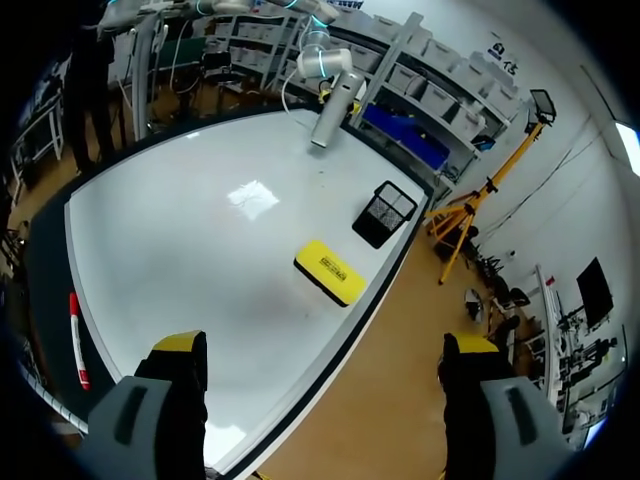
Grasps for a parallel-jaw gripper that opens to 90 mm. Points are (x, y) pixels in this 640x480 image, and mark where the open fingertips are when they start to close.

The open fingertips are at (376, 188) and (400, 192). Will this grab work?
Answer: No

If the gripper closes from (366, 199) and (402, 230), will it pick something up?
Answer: Yes

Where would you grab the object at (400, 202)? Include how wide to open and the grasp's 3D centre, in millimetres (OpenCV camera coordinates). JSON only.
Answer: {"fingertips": [[371, 192], [407, 223]], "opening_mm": 90, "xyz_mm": [121, -69, 379]}

